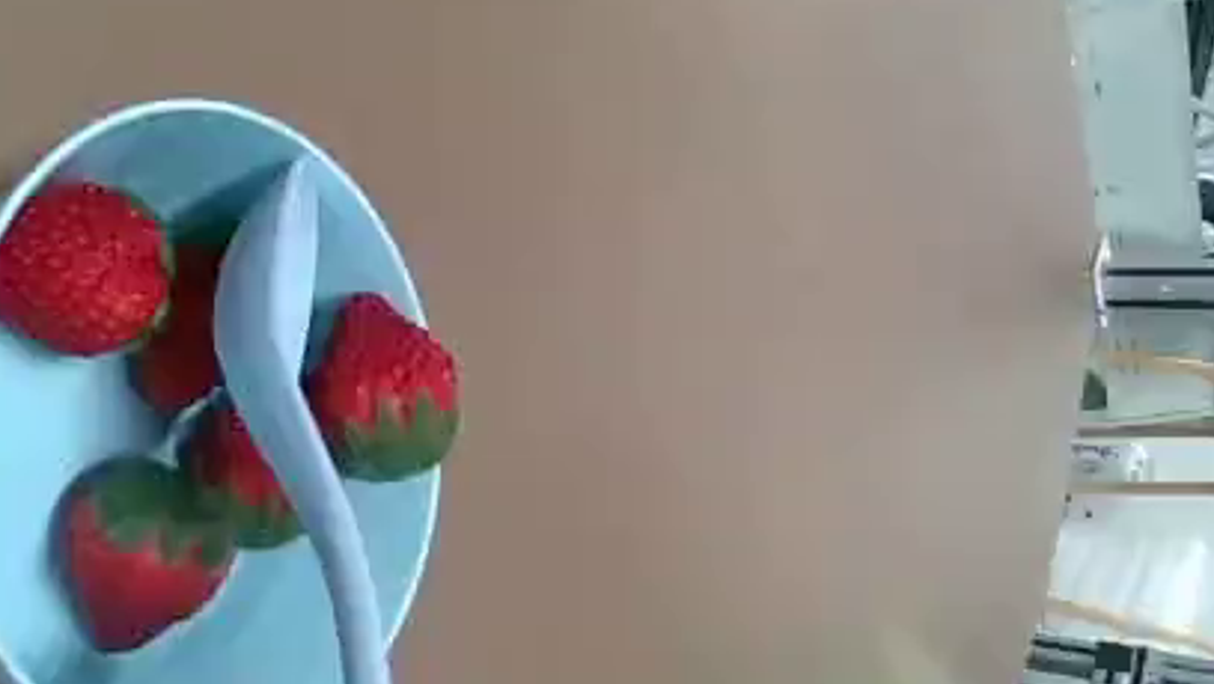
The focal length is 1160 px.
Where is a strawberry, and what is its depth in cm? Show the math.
Position in the image: (78, 266)
Edge pixels: (48, 342), (123, 193)
Apparent size = √((123 − 48)² + (342 − 193)²) = 167 px
Actual size ≈ 3.0 cm
Depth = focal length × actual size / apparent size = 1160 × 3.0 / 167 = 20.8 cm
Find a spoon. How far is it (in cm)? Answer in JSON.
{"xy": [266, 289], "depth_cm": 19.7}
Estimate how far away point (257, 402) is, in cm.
18.1
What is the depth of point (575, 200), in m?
0.372
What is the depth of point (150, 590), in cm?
21.6
